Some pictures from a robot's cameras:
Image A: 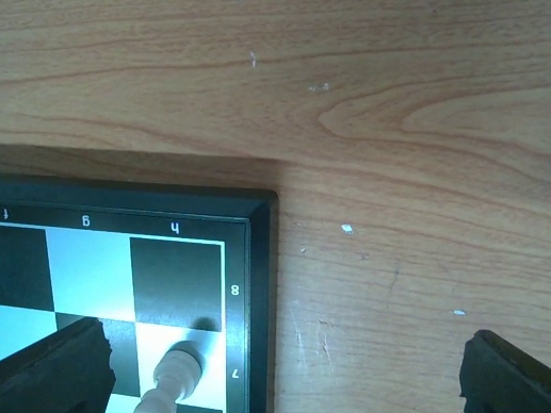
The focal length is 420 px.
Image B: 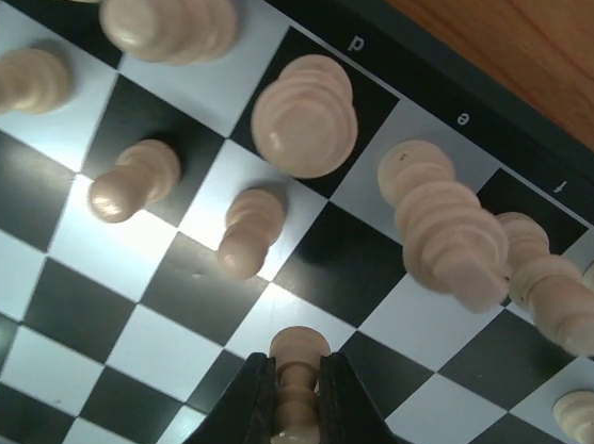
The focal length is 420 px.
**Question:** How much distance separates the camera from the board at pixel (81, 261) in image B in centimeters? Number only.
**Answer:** 12.9

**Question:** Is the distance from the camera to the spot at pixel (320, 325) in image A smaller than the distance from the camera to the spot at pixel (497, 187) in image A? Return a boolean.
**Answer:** false

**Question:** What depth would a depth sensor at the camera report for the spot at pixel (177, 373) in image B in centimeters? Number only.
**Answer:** 14.5

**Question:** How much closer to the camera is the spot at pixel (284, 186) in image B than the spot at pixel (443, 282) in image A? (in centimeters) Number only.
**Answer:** 2.6

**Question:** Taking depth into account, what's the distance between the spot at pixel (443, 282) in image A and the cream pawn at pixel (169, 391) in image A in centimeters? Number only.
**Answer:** 9.7

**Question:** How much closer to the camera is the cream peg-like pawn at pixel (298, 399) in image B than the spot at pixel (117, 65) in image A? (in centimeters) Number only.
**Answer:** 5.9

